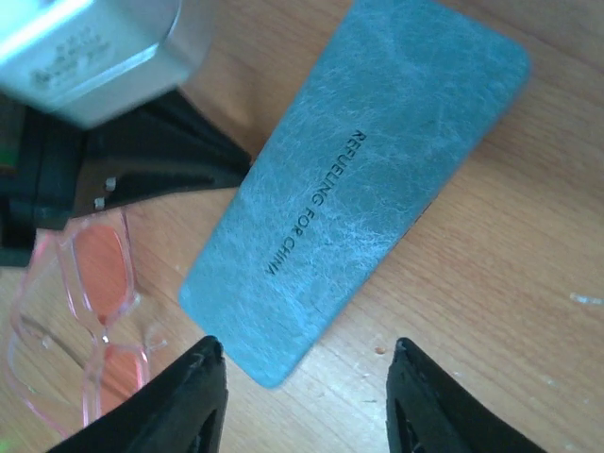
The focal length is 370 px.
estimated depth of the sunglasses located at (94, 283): 0.247 meters.
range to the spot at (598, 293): 0.135 meters.
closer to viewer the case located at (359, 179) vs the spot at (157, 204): The case located at (359, 179).
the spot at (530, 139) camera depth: 0.138 meters.
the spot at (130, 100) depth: 0.099 meters.
